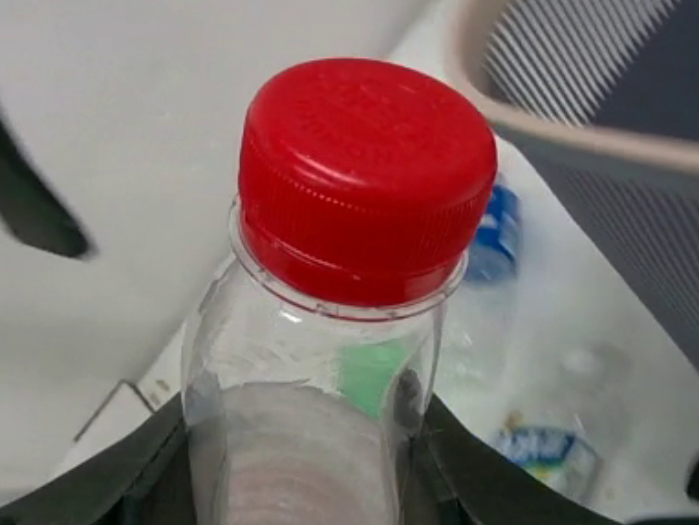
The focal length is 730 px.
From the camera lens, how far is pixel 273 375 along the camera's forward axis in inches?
3.60

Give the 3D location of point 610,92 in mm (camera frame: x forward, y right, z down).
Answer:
(386, 137, -89)

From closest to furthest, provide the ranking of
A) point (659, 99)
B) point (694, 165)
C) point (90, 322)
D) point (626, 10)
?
point (694, 165)
point (626, 10)
point (659, 99)
point (90, 322)

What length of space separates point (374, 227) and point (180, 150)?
77.5 cm

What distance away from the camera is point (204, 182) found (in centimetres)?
84.1

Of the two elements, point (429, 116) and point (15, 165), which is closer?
point (429, 116)

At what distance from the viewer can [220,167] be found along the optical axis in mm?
847

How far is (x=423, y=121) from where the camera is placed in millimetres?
85

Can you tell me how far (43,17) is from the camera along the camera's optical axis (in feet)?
2.306

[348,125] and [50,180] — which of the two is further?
[50,180]

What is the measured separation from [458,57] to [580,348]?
11.95 inches

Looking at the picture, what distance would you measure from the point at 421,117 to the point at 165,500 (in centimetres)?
5.8

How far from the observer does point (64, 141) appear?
0.745 m

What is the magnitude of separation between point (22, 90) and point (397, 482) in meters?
0.719

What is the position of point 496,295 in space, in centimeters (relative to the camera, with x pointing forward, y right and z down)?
(60.9, 12.3, 2.8)

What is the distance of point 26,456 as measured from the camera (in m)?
0.816

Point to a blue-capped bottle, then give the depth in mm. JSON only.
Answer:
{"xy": [496, 225], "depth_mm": 588}

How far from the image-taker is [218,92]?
82.1 centimetres
